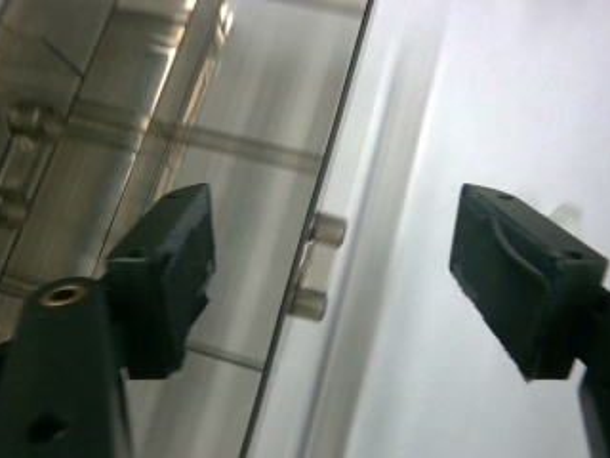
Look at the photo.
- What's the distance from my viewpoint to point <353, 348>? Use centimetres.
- Approx. 17.0 centimetres
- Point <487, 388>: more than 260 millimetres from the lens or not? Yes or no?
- No
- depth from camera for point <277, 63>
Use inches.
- Approx. 8.2 inches
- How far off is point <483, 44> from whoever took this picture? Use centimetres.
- Approx. 19.5 centimetres
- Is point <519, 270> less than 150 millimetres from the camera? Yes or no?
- Yes
